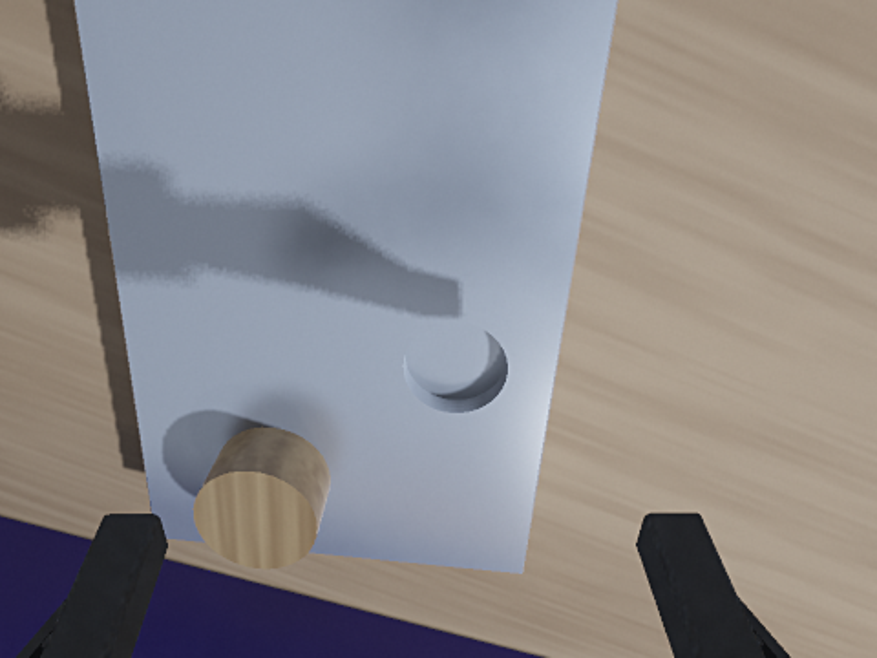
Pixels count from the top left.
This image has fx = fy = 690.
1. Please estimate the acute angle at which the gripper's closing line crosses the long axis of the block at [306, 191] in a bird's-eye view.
87°
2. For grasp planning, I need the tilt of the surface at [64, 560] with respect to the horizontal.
90°
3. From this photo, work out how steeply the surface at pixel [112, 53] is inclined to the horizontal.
0°
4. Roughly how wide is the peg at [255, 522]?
1.3 inches
